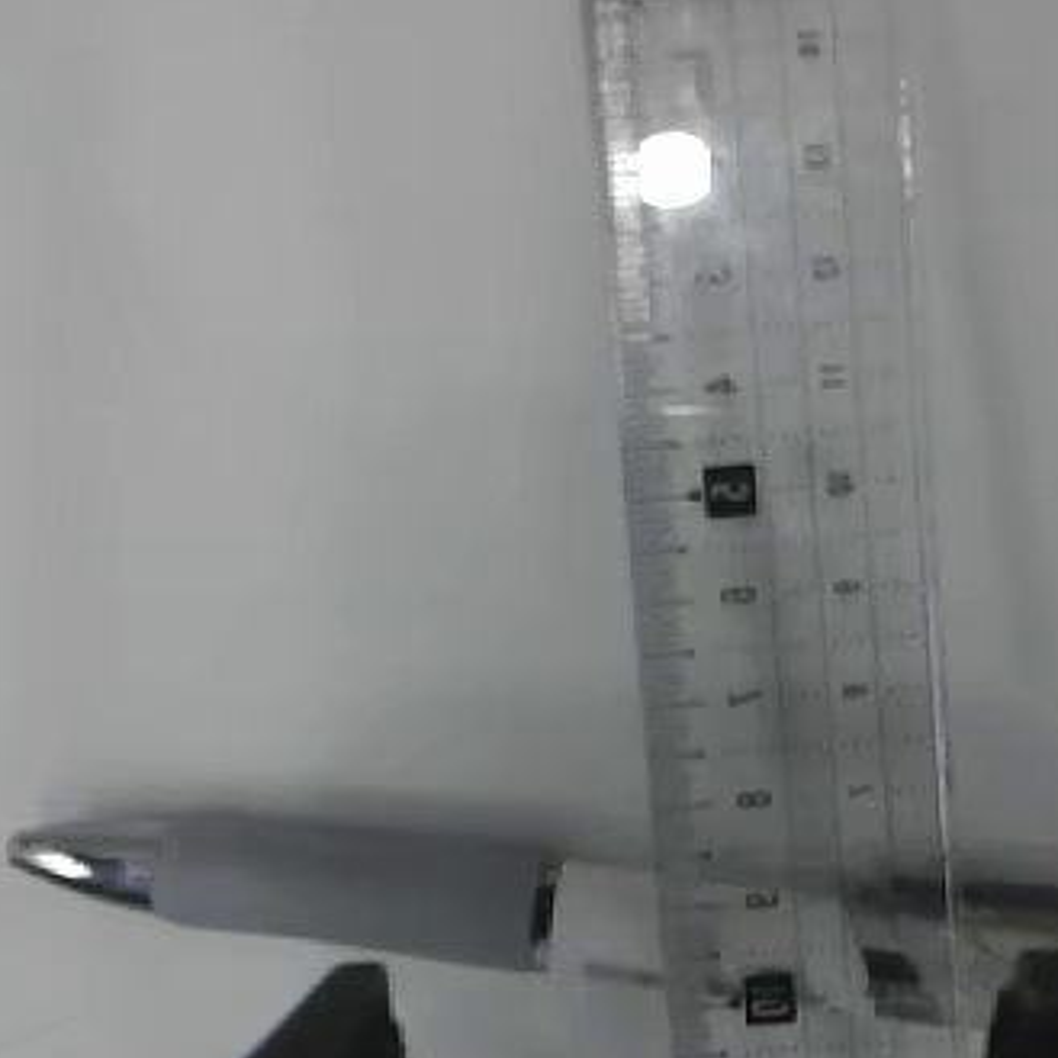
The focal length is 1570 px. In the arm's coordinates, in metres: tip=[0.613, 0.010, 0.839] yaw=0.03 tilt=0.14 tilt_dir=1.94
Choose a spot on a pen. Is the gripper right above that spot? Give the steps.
Pen: pixel (628, 918)
Spot straight below the gripper: (696, 816)
Error right in the image ≈ -0.007 m
Error up in the image ≈ -0.011 m
Image right, in the arm's axes = (cos(yaw), sin(yaw)) = (cos(0.03), sin(0.03)) = (1.000, 0.030)
Image up, in the arm's axes = (-sin(yaw), cos(yaw)) = (-0.030, 1.000)
Move = error right · image right + error up · image up = -0.007 · (1.000, 0.030) + (-0.011) · (-0.030, 1.000) = (-0.007, -0.011) m
Target = tip + move = (0.613, 0.010) + (-0.007, -0.011) = (0.606, -0.001) m
Length of the move = √((-0.007)² + (-0.011)²) = 0.013 m
Lined up (within 0.02 m)? 0.013 < 0.02, so yes
